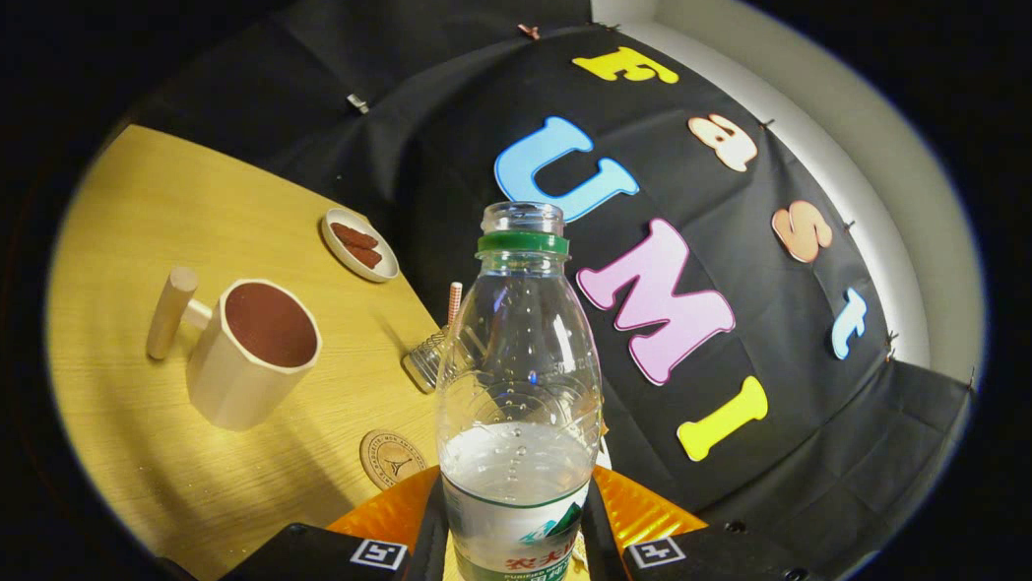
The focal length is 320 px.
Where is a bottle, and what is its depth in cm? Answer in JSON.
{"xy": [521, 374], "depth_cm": 9.1}
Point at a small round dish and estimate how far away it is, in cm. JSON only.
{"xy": [376, 274], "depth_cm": 56.0}
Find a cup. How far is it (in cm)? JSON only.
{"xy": [262, 328], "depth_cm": 16.1}
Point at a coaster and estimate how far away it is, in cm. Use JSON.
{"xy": [394, 461], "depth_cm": 29.3}
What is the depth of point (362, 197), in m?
0.779
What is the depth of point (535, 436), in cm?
9.2
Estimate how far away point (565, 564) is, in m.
0.108
